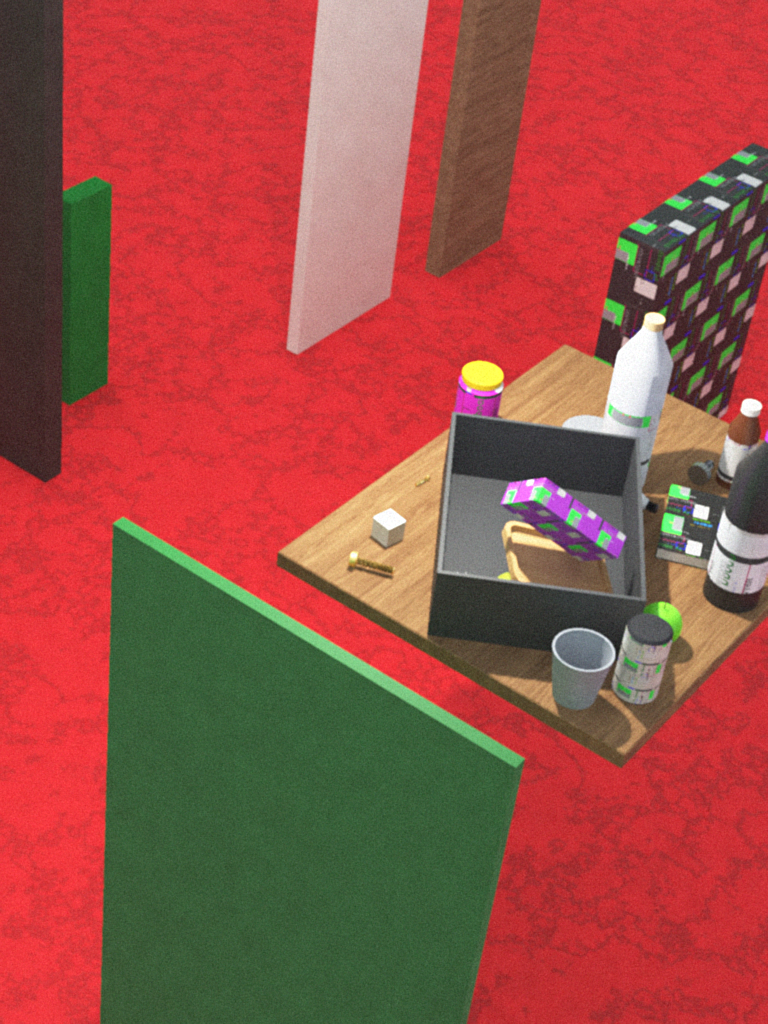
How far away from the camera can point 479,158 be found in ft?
17.025

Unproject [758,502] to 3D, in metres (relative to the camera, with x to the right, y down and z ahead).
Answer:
(0.544, -0.014, 2.765)

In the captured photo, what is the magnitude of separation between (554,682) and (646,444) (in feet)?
1.756

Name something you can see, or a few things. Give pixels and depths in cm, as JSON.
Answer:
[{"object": "bolt", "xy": [369, 563], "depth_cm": 287.0}, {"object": "jar", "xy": [479, 390], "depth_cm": 309.4}]

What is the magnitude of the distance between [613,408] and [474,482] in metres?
0.253

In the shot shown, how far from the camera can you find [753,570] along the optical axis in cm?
284.4

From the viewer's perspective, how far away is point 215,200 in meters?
5.526

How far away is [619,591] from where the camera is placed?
9.521ft

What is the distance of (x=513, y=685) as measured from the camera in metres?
2.718

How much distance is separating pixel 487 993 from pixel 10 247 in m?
1.868

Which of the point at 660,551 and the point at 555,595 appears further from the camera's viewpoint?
the point at 660,551

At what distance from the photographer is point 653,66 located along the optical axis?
656.9cm

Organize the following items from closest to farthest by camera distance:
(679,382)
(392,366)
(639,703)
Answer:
(639,703) → (679,382) → (392,366)

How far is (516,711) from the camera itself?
3997mm

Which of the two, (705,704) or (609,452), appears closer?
(609,452)

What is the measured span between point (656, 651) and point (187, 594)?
663mm

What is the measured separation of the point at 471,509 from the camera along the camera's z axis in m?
3.021

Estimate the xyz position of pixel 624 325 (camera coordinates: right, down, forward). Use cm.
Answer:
(53.6, -41.6, 424.8)
